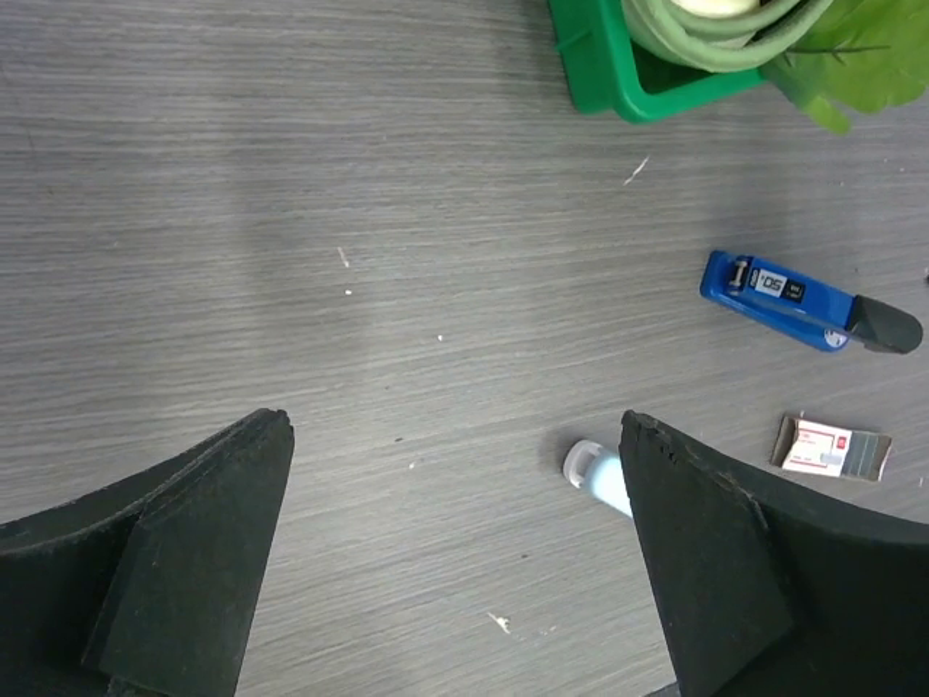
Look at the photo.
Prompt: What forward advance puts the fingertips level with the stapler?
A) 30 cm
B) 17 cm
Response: B

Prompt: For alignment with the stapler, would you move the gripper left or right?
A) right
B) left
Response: A

